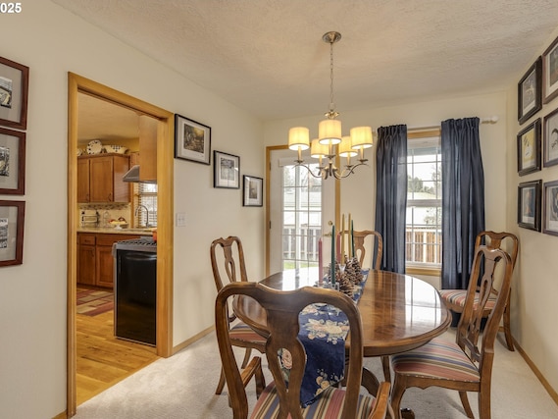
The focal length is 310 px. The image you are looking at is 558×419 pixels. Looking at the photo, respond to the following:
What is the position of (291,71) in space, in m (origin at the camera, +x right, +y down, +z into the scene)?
(0.12, -1.22, 2.69)

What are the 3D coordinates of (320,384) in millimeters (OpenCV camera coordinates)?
(147, 617, 1079)

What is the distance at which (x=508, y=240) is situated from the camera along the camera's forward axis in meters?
2.99

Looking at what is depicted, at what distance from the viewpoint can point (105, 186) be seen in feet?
17.1

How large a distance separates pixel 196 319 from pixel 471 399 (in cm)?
235

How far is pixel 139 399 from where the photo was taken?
6.84 feet

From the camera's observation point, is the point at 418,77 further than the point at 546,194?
Yes

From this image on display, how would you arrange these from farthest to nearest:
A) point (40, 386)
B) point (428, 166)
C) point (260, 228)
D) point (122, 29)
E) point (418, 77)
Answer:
1. point (260, 228)
2. point (428, 166)
3. point (418, 77)
4. point (122, 29)
5. point (40, 386)

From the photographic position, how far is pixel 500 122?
10.2ft

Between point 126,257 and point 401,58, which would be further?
point 126,257

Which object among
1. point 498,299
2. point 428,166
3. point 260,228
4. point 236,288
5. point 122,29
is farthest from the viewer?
point 260,228

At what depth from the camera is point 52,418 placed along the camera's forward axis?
72.4 inches

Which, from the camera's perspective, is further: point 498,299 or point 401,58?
point 401,58

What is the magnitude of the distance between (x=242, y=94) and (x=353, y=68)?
1.24 meters

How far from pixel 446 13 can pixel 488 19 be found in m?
0.31

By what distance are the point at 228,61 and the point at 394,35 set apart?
1.30 metres

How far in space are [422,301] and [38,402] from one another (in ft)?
7.37

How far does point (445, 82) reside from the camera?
2904mm

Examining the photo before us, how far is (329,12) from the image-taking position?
1862mm

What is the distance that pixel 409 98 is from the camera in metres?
3.32

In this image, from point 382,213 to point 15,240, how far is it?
3.15 metres

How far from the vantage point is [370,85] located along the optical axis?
9.81ft

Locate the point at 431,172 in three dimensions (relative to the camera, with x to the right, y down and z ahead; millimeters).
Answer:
(1759, -428, 3455)
